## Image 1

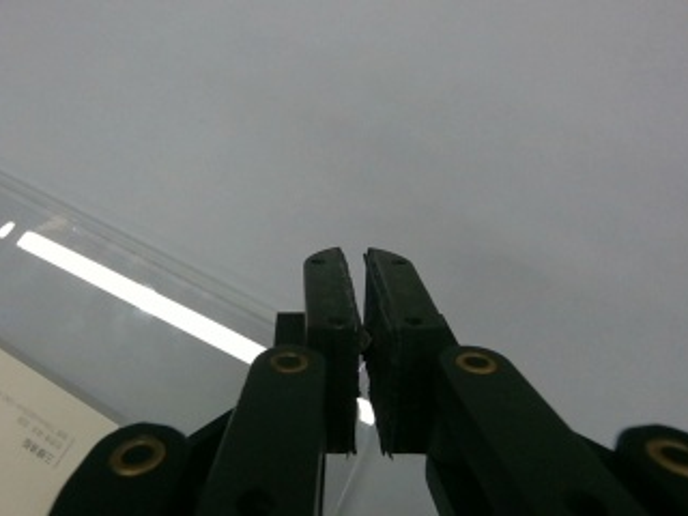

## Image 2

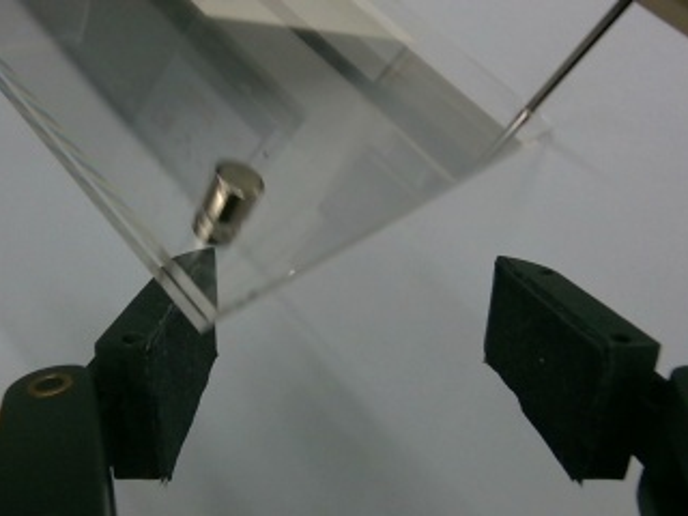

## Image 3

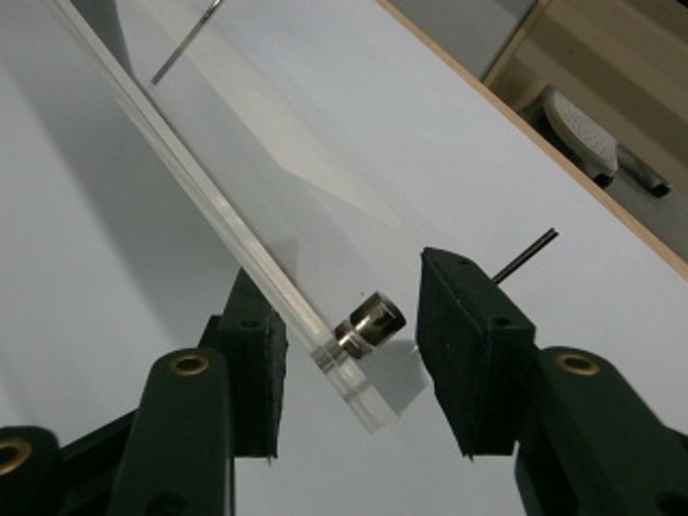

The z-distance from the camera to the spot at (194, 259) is 241mm.
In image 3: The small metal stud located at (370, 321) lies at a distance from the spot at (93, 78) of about 289mm.
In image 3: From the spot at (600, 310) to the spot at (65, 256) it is 349mm.
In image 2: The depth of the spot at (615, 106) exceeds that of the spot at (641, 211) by 50mm.
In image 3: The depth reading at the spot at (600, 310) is 350mm.
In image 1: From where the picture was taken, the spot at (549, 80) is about 219mm away.
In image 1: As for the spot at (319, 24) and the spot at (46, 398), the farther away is the spot at (319, 24).
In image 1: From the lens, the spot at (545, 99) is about 214mm away.
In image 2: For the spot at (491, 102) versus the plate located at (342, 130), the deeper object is the spot at (491, 102).
